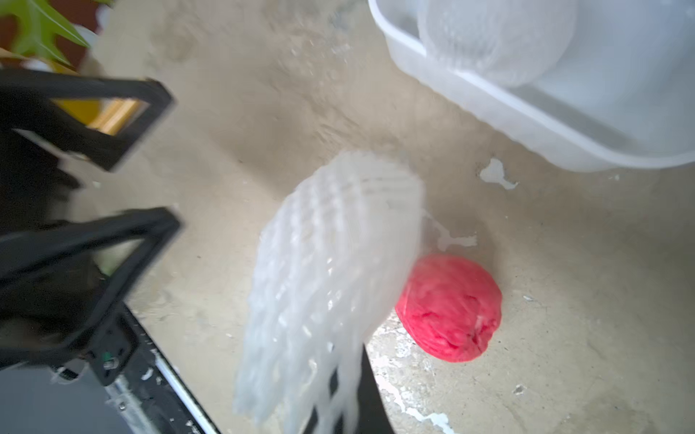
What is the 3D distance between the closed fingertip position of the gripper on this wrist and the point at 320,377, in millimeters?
54

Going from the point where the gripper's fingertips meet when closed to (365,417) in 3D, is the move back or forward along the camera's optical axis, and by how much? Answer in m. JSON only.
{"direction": "back", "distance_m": 0.035}

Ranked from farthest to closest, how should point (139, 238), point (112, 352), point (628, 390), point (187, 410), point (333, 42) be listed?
point (112, 352) > point (187, 410) > point (333, 42) > point (628, 390) > point (139, 238)

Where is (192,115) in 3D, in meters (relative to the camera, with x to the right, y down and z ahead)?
(-0.195, -0.119, 0.310)

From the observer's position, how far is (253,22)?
0.293 metres

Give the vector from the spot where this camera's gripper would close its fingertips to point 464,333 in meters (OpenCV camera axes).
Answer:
(0.078, 0.022, 0.067)

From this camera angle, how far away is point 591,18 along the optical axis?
19.9 cm

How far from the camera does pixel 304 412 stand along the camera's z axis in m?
0.151

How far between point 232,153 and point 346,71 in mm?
158

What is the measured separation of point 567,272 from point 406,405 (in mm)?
174

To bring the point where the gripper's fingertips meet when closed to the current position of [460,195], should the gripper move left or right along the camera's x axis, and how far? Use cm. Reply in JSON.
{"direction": "right", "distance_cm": 10.3}

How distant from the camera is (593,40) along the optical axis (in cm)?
19.9

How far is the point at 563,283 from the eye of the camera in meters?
0.197

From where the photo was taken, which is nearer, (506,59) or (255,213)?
(506,59)

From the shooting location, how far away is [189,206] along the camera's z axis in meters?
0.303

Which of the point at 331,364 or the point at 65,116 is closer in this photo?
the point at 331,364

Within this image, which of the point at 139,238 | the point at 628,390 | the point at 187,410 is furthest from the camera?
the point at 187,410

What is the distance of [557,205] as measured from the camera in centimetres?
20.1

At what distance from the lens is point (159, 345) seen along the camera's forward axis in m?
0.305

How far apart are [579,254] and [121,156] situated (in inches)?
13.91

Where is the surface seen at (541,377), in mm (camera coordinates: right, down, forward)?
(158, 122, 198)

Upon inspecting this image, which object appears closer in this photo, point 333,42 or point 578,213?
point 578,213

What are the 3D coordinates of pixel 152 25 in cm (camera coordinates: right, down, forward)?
(-26.9, -24.7, 33.8)

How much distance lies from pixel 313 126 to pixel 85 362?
1.377 ft

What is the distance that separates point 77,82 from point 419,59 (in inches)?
8.61

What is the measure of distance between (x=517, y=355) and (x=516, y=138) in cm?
16.8

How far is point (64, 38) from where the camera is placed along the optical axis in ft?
1.268
